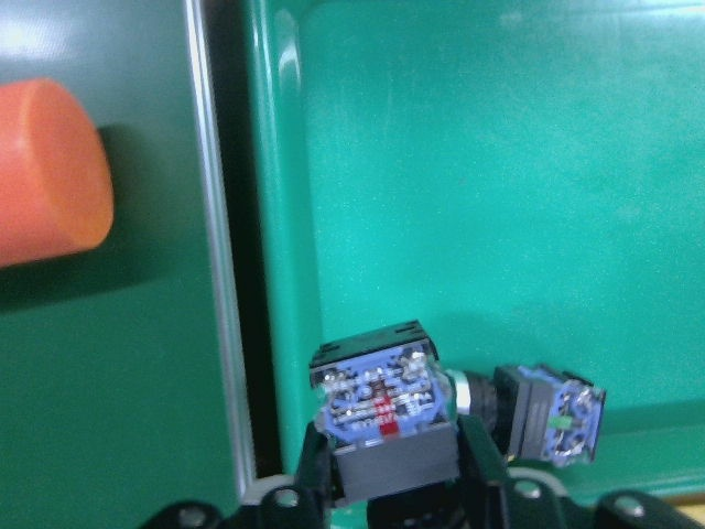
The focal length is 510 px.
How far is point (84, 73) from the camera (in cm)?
22.1
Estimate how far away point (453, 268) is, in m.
0.239
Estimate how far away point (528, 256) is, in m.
0.241
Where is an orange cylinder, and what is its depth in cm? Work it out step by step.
Location: (55, 173)
Opposite edges: (56, 83), (56, 256)
Size in the image = 256 - 83 = 173 px
True size ≈ 6.6 cm
Distance from the camera = focal length × true size / size in the image = 510 × 6.6 / 173 = 19.5 cm
